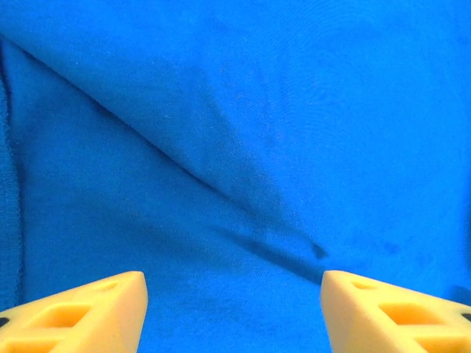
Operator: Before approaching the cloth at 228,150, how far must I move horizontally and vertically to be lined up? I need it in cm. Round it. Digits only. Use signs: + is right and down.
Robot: (+0, -2)
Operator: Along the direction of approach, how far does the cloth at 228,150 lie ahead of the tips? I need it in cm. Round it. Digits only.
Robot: 7
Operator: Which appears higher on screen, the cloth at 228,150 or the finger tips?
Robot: the cloth at 228,150
